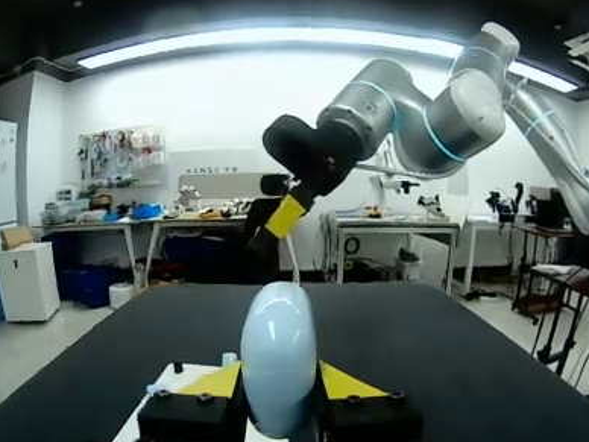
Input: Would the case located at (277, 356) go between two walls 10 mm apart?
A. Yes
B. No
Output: B
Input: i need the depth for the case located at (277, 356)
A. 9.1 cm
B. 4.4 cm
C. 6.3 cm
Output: A
